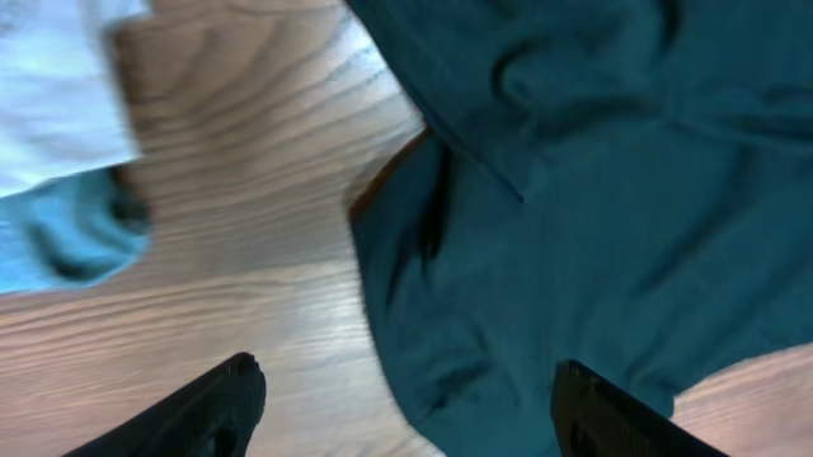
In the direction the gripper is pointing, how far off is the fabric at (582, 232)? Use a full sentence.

Only counting the approach direction, the fabric at (582, 232) is forward of the fingertip plane by 0.152 m.

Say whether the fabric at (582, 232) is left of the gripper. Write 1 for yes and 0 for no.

0

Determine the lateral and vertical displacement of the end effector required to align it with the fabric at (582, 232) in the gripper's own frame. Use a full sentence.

To line the gripper up with the fabric at (582, 232) in its own frame, it should move 0.106 m right and 0.039 m down.

